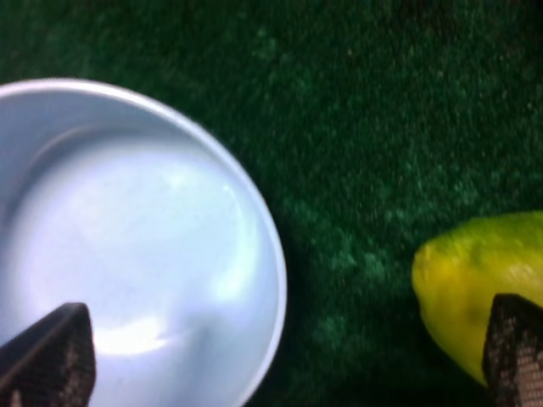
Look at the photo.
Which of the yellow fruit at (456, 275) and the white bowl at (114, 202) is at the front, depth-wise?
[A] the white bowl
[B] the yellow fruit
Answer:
B
